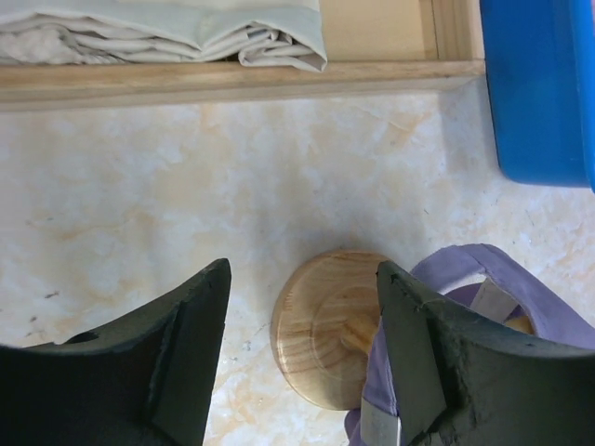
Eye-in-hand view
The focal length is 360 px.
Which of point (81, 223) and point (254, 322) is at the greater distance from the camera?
point (254, 322)
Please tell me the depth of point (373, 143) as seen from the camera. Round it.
approx. 15 inches
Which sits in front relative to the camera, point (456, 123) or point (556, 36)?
point (556, 36)
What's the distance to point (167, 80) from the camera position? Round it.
approx. 10 inches
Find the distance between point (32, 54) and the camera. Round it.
approx. 9 inches
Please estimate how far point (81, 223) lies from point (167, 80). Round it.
approx. 5 inches
